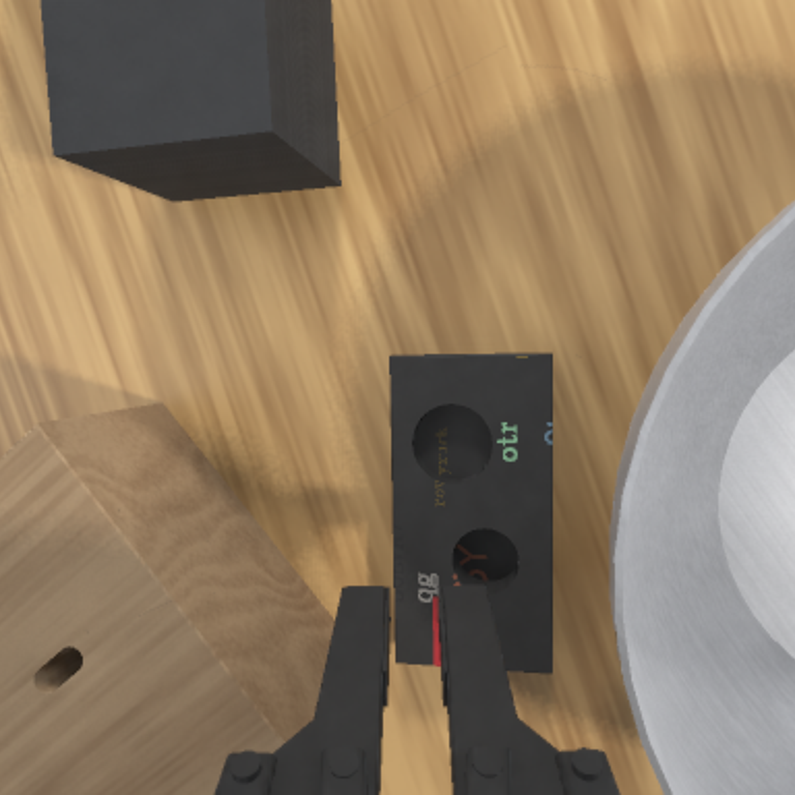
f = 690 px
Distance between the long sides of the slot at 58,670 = 6 millimetres
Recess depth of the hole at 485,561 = 10 millimetres
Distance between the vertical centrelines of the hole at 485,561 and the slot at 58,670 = 93 millimetres
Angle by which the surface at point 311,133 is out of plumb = 0°
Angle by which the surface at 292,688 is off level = 90°
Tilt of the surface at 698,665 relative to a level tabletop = 52°
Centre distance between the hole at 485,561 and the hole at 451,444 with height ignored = 31 millimetres
